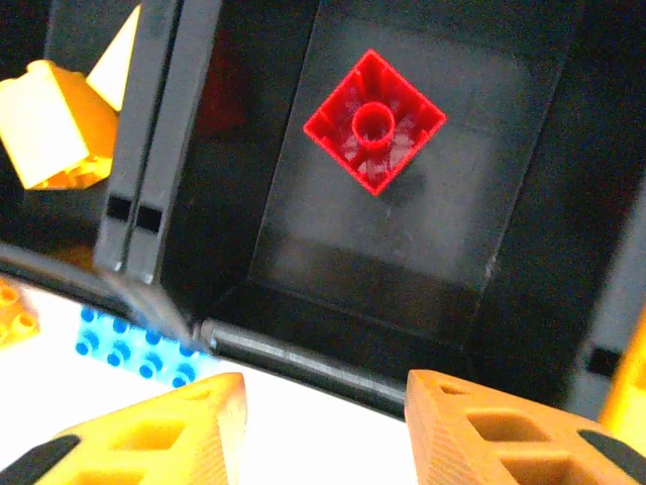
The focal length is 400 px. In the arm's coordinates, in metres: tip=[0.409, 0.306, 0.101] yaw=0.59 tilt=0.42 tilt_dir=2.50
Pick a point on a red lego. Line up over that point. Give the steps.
Red lego: pixel (375, 120)
Where the gripper would land: (346, 323)
Offset right in the image ~ 0.011 m
Offset up in the image ~ 0.074 m
Image right, in the arm's axes = (cos(yaw), sin(yaw)) = (cos(0.59), sin(0.59)) = (0.831, 0.556)
Image up, in the arm's axes = (-sin(yaw), cos(yaw)) = (-0.556, 0.831)
Move = offset right * image right + offset up * image up = 0.011 * (0.831, 0.556) + 0.074 * (-0.556, 0.831) = (-0.032, 0.068) m
Goal = tip + move = (0.409, 0.306) + (-0.032, 0.068) = (0.377, 0.374) m
Distance to move = sqrt((-0.032)**2 + 0.068**2) = 0.075 m
Lined up before moving (within 0.02 m)? 0.075 >= 0.02, so no
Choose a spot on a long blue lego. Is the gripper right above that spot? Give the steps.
Long blue lego: pixel (108, 338)
Where the gripper would land: (346, 323)
Offset right in the image ~ -0.107 m
Offset up in the image ~ -0.012 m
Image right, in the arm's axes = (cos(yaw), sin(yaw)) = (cos(0.59), sin(0.59)) = (0.831, 0.556)
Image up, in the arm's axes = (-sin(yaw), cos(yaw)) = (-0.556, 0.831)
Move = offset right * image right + offset up * image up = -0.107 * (0.831, 0.556) + (-0.012) * (-0.556, 0.831) = (-0.082, -0.069) m
Goal = tip + move = (0.409, 0.306) + (-0.082, -0.069) = (0.327, 0.237) m
Distance to move = sqrt((-0.082)**2 + (-0.069)**2) = 0.107 m
Lined up (within 0.02 m)? 0.107 >= 0.02, so no
